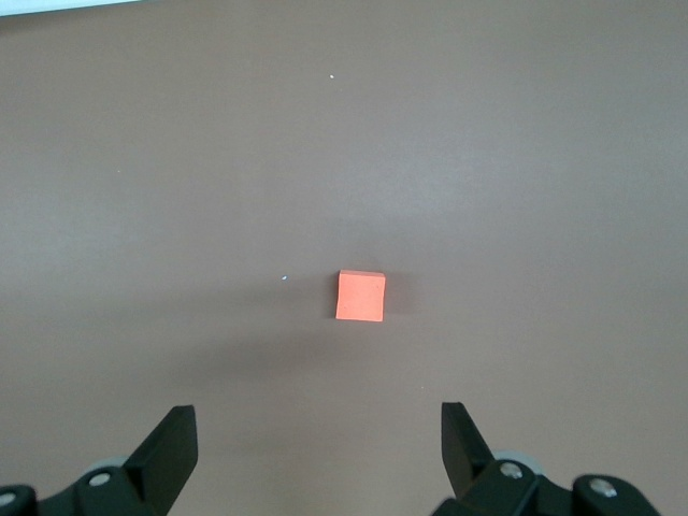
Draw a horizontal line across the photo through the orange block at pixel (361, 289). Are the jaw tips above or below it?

Below.

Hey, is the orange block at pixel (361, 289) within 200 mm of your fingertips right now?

No.

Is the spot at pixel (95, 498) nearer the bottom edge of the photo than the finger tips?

Yes.

